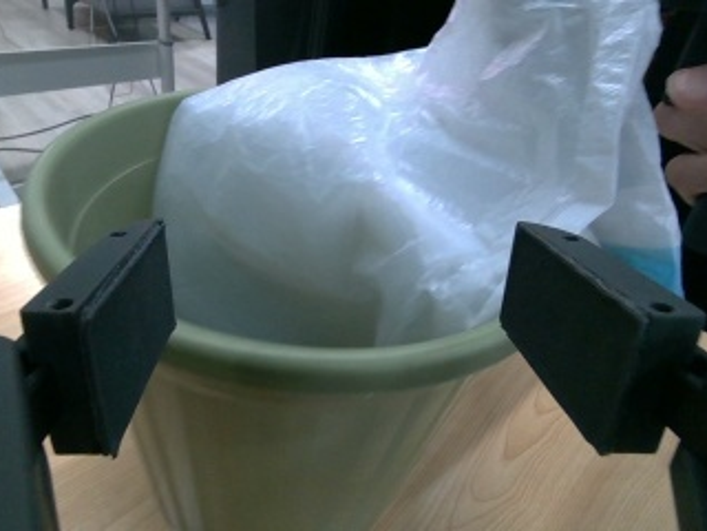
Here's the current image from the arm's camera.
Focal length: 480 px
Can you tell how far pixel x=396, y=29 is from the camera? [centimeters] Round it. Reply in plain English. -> The z-distance from the camera to pixel x=396, y=29 is 151 centimeters.
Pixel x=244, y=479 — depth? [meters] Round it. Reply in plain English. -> Relative to the camera, pixel x=244, y=479 sits at a depth of 0.17 meters.
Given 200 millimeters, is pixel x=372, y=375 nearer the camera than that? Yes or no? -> Yes
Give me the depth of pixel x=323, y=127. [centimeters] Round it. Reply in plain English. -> From the lens, pixel x=323, y=127 is about 20 centimeters away.
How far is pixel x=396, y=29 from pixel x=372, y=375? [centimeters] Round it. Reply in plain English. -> Pixel x=396, y=29 and pixel x=372, y=375 sit about 158 centimeters from each other.
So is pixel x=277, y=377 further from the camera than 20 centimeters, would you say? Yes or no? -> No
